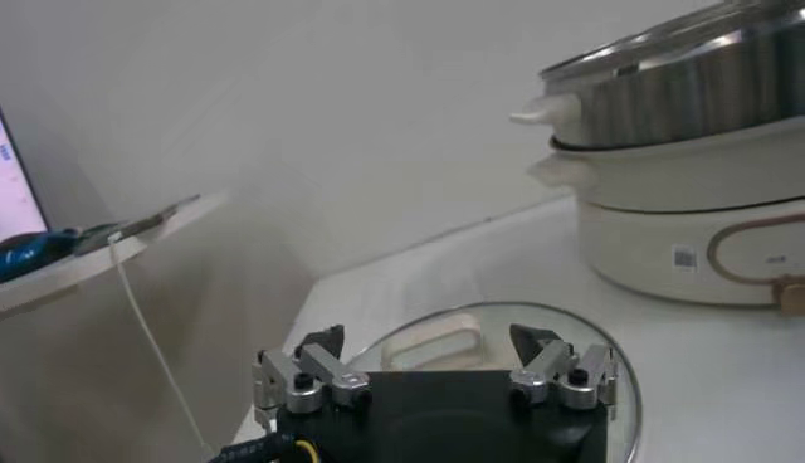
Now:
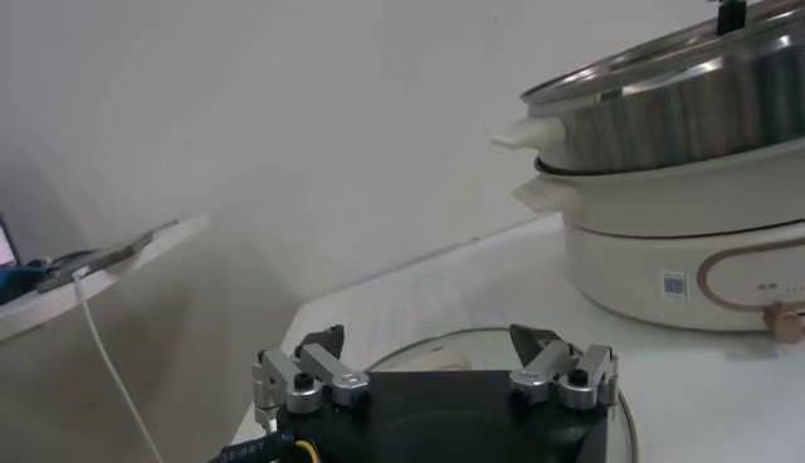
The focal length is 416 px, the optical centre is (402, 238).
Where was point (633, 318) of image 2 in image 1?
[642, 294]
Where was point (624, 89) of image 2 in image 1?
[641, 64]
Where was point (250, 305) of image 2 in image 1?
[268, 280]
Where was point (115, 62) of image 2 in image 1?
[138, 39]
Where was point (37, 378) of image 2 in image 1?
[66, 345]
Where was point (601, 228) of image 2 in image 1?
[614, 203]
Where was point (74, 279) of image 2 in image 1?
[109, 243]
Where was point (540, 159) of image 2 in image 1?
[555, 136]
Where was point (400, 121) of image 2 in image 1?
[417, 100]
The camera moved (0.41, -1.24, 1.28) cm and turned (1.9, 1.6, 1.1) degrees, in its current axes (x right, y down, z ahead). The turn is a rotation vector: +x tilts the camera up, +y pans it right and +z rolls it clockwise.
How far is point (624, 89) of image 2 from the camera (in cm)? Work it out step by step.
In image 1: (641, 64)
Lens distortion: small
With the camera's turn undone = (641, 64) rotated by (-1.9, -1.6, -1.1) degrees = (620, 78)
Shift in y = 78 - 89 = -11 px
Pixels from centre = 78 - 238 = -160 px
Depth = (focal length * move down - pixels from centre * move ahead) / shift = (416 * (-1.24) - (-160) * 1.28) / (-11) = (-515.84 - (-204.8)) / (-11) = -311.04 / (-11) = 28.3 cm
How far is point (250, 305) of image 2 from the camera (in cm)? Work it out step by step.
In image 1: (268, 280)
Lens distortion: small
With the camera's turn undone = (268, 280) rotated by (-1.9, -1.6, -1.1) degrees = (255, 297)
Shift in y = 297 - 305 = -8 px, too small to triangulate
Depth by eye ~ 74.7 cm
